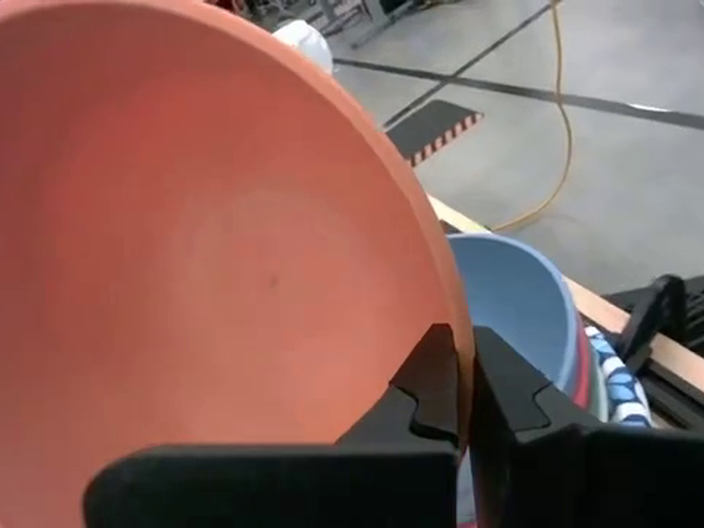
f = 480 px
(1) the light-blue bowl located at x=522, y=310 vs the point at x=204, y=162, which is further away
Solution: light-blue bowl located at x=522, y=310
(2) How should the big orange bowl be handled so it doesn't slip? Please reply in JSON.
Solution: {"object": "orange bowl", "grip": "pinch the rim firmly between both fingers", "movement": "move slowly and keep it steady", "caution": "avoid knocking it against nearby things"}
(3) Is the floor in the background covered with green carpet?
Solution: No, it's smooth and grey.
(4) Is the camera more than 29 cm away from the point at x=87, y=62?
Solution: Nope.
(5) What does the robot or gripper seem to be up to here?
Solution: It seems to be picking up or moving a bowl by its rim, perhaps to stack or unstack it.
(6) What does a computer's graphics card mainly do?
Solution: It renders images for the display.
